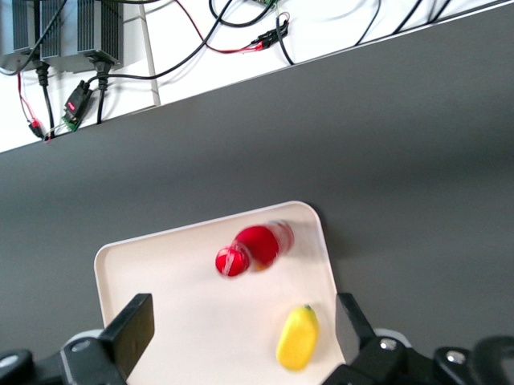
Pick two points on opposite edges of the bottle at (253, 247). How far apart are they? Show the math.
Real size ≈ 4.9 cm
Edges: (248, 227), (259, 268)
Size in pixels = sqrt((259 - 248)^2 + (268 - 227)^2) = 42 px
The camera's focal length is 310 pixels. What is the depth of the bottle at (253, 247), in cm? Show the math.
Distance = focal length * real size / size in pixels = 310 * 4.9 / 42 = 36.2 cm
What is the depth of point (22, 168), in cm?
56.9
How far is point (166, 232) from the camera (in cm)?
48.8
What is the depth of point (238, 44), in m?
0.475
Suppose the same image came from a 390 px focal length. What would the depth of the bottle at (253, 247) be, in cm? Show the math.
Distance = focal length * real size / size in pixels = 390 * 4.9 / 42 = 45.5 cm
